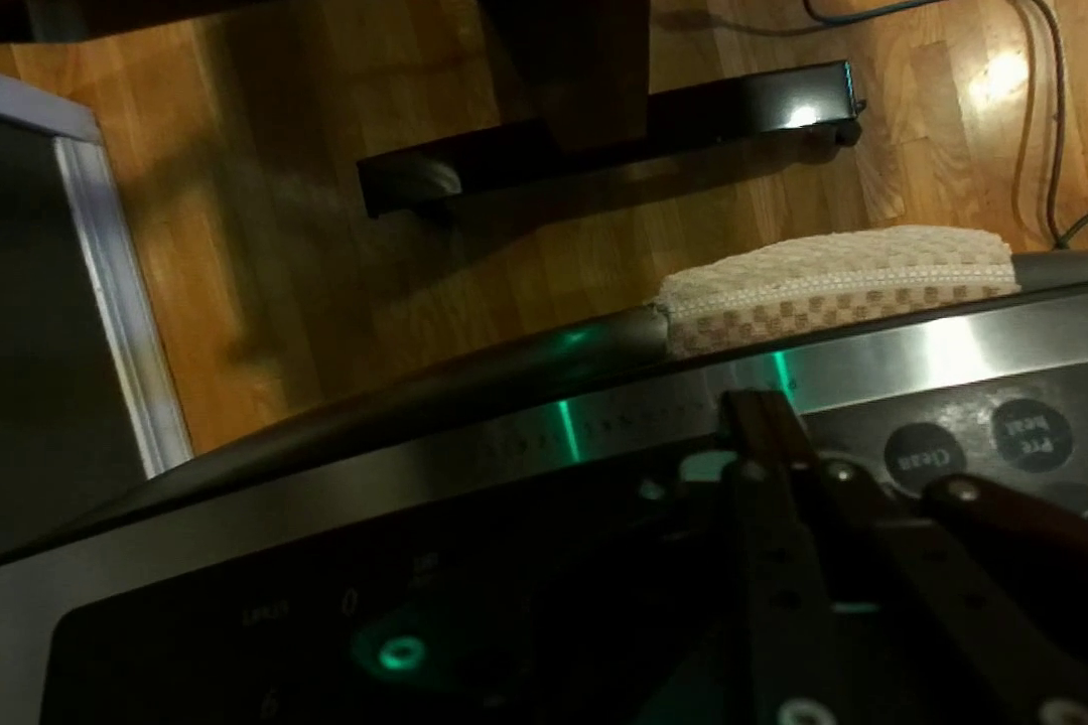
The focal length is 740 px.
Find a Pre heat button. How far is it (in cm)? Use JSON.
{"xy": [1033, 434], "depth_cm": 17.5}
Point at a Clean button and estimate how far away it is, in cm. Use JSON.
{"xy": [925, 457], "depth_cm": 17.6}
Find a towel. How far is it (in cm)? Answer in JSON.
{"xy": [841, 287], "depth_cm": 32.3}
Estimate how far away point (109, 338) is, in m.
0.971
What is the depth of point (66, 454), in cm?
86.4
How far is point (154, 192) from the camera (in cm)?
104.0
